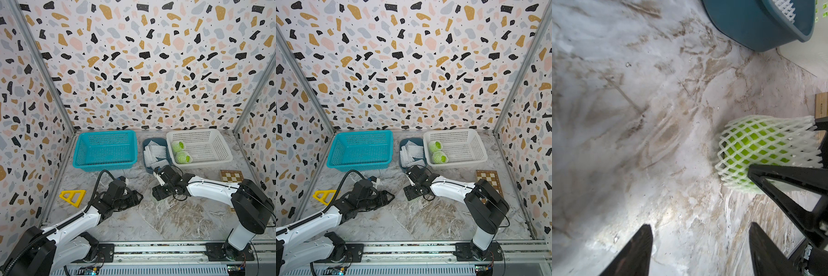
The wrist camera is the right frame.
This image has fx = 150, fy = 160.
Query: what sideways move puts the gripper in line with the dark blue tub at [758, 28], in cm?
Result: 6.0 to the right
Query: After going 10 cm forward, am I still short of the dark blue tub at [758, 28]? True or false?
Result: true
